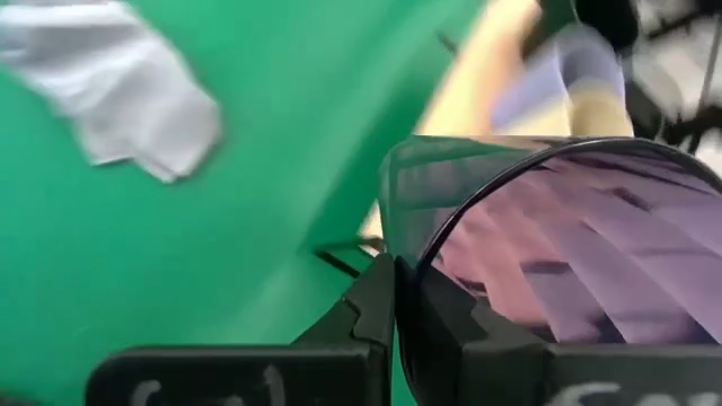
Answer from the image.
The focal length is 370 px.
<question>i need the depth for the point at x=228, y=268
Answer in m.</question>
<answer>0.446 m</answer>
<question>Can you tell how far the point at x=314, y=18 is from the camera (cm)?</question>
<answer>54.9 cm</answer>
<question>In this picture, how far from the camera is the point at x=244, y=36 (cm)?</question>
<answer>49.5 cm</answer>
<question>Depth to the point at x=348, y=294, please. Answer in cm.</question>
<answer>7.7 cm</answer>
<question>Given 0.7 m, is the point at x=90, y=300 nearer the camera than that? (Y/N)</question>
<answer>Y</answer>
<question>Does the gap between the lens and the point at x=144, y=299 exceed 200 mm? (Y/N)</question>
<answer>Y</answer>
